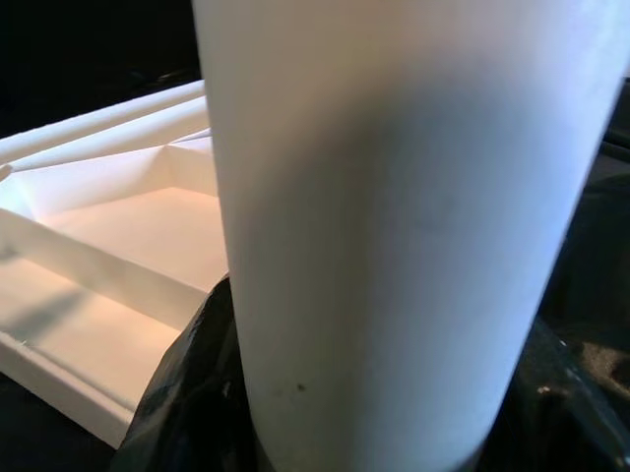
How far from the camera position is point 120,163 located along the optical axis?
25.6 cm

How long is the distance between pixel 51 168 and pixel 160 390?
0.231 metres

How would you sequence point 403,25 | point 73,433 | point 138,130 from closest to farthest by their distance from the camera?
point 403,25 → point 73,433 → point 138,130

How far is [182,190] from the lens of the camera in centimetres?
26.5

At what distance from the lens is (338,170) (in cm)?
4.8

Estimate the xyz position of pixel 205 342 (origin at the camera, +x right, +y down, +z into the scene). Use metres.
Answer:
(-0.017, 0.018, 0.063)

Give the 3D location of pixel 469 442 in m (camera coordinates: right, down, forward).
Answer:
(0.022, 0.030, 0.057)

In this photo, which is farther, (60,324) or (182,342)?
(60,324)

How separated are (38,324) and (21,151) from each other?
15.8 cm

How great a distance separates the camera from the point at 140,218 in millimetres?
234

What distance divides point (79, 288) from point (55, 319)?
2.1 centimetres

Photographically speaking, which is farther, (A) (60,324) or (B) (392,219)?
(A) (60,324)

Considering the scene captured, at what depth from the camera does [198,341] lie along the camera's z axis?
0.063 meters

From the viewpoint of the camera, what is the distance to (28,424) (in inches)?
5.37

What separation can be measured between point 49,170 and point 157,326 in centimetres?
13.4

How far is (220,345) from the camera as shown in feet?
0.205

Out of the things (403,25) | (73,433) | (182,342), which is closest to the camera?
(403,25)

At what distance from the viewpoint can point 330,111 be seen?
46 millimetres

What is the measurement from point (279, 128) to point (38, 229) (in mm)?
201

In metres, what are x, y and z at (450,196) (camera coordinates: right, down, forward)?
(0.016, -0.004, 0.048)

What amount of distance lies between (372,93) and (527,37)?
0.017 m

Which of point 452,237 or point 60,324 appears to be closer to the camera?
point 452,237

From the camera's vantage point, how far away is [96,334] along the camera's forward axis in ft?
0.548
